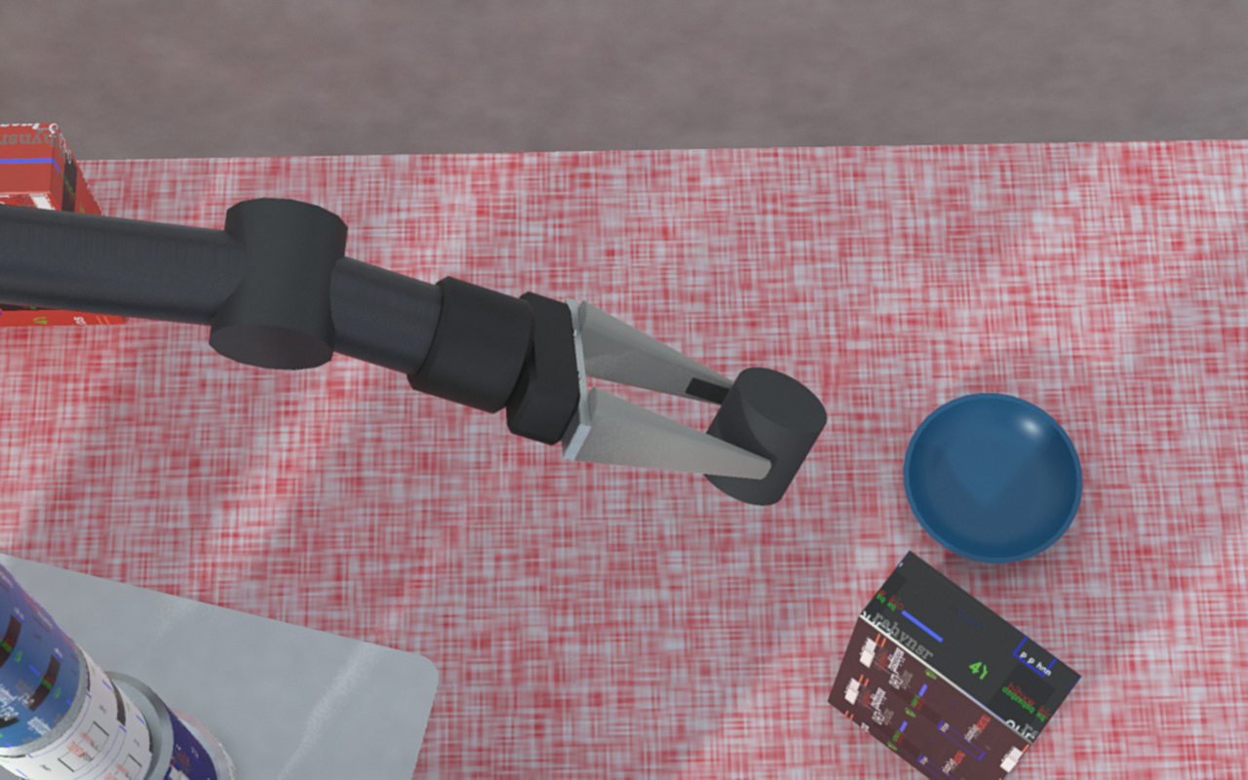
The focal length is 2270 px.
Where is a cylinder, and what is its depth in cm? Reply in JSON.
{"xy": [767, 431], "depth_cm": 106.3}
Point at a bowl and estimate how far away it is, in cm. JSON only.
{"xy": [993, 478], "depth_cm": 118.6}
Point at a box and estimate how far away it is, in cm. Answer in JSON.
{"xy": [947, 678], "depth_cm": 97.7}
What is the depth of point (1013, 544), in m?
1.169
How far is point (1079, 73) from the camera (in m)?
1.552
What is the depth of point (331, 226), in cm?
101.4
